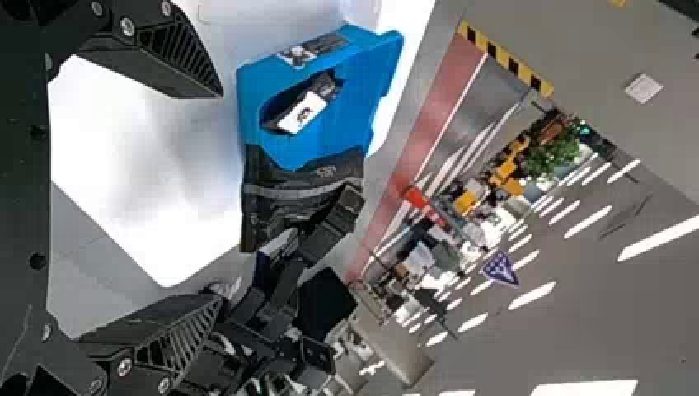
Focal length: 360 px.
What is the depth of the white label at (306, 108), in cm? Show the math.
Real size ~ 6.5 cm
Endpoints: (286, 130), (318, 97)
Apparent size = sqrt((318 - 286)**2 + (130 - 97)**2) = 46 px
Distance from the camera = focal length * real size / apparent size = 360 * 6.5 / 46 = 50.9 cm
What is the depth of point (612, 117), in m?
2.07
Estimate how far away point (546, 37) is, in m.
2.13
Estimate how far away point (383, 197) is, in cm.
446.5
